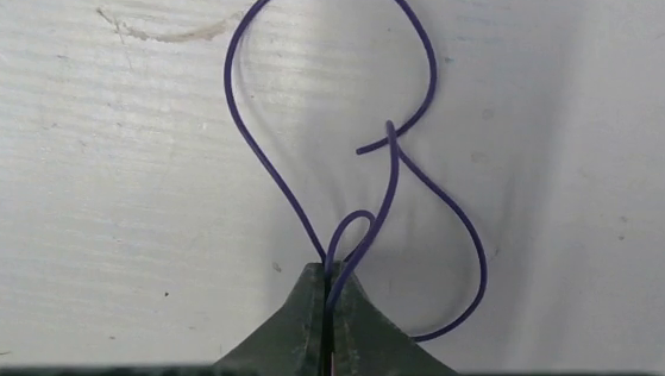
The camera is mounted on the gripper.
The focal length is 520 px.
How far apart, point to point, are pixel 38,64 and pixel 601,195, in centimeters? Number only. 16.9
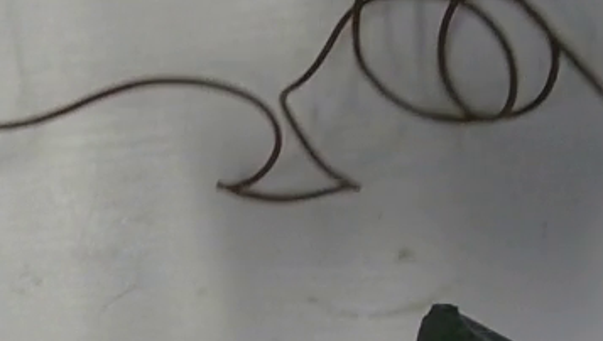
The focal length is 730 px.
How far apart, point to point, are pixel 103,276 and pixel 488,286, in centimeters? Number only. 11.5
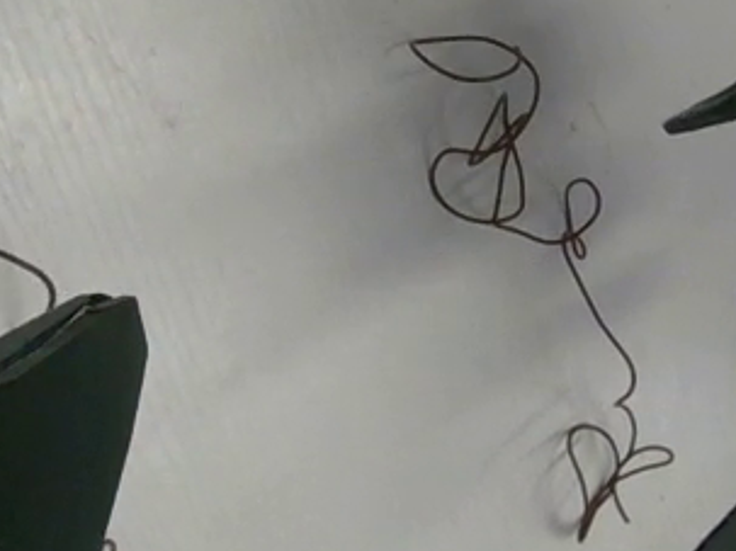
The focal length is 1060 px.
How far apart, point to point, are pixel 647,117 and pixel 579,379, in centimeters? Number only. 12.2
